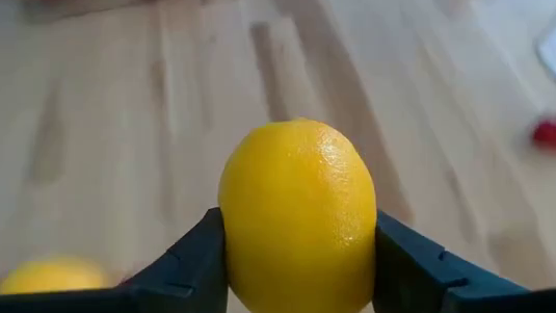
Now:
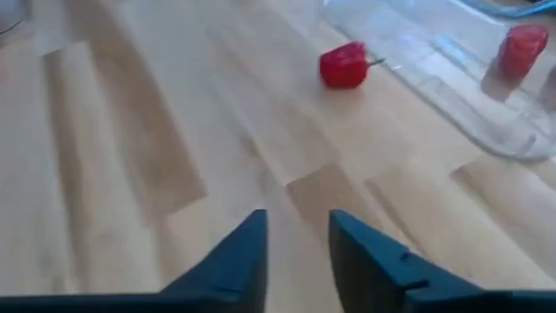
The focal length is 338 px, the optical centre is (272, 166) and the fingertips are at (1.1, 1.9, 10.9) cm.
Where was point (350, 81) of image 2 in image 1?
out of view
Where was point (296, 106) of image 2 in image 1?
[498, 151]
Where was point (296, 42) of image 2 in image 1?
[506, 79]
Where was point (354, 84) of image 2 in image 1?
out of view
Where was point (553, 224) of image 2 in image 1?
out of view
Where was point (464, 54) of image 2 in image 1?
out of view
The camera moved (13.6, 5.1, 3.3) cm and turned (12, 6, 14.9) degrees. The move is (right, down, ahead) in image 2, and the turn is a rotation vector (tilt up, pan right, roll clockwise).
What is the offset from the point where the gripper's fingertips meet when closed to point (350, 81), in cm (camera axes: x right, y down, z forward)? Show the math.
Same point in image 1: out of view, so can't triangulate
Depth by eye ~ 24.9 cm
Right of the camera = (x - centre x) * depth / focal length = (350 - 272) * 24.9 / 338 = 5.7 cm
Down from the camera = (y - centre y) * depth / focal length = (81 - 166) * 24.9 / 338 = -6.3 cm
Offset = (right, down, depth) - fingertips = (5.7, -6.3, 24.9) - (1.1, 1.9, 10.9) = (4.6, -8.2, 14.0) cm
If I closed now, would that point be between the fingertips? no
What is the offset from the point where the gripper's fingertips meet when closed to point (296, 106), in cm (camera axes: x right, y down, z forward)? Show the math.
Same point in image 1: (498, 151)
Lens distortion: small
Without the rotation = (498, 151) rotated by (-12, -6, -14.9) degrees = (448, 170)
Disparity in x = 448 - 296 = 152 px
Pixels from centre = 448 - 272 = 176 px
Depth = (focal length * move right - pixels from centre * move ahead) / disparity = (338 * 13.6 - 176 * 3.3) / 152 = (4596.8 - 580.8) / 152 = 4016 / 152 = 26.4 cm
Right of the camera = (x - centre x) * depth / focal length = (296 - 272) * 26.4 / 338 = 1.9 cm
Down from the camera = (y - centre y) * depth / focal length = (106 - 166) * 26.4 / 338 = -4.7 cm
Offset = (right, down, depth) - fingertips = (1.9, -4.7, 26.4) - (1.1, 1.9, 10.9) = (0.8, -6.6, 15.5) cm
If I closed now, would that point be between the fingertips? no
